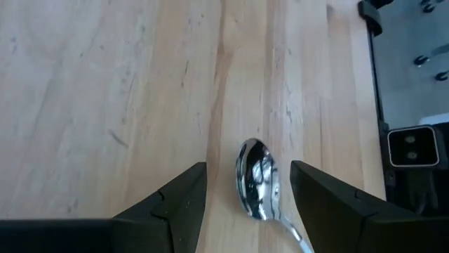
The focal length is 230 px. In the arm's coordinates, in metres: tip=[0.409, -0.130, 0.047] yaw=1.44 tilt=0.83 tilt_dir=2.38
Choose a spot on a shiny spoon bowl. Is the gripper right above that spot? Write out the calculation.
Shiny spoon bowl: at (256, 178)
Spot straight below the gripper: (200, 176)
Gap right in the picture ≈ 0.029 m
Gap up in the picture ≈ -0.002 m
Picture right, in the arm's axes = (cos(yaw), sin(yaw)) = (cos(1.44), sin(1.44)) = (0.130, 0.991)
Picture up, in the arm's axes = (-sin(yaw), cos(yaw)) = (-0.991, 0.130)
Move = gap right * picture right + gap up * picture up = 0.029 * (0.130, 0.991) + (-0.002) * (-0.991, 0.130) = (0.006, 0.028) m
Target = tip + move = (0.409, -0.130) + (0.006, 0.028) = (0.415, -0.102) m
Length of the move = sqrt(0.006^2 + 0.028^2) = 0.029 m
Lined up (within 0.02 m)? 0.029 >= 0.02, so no
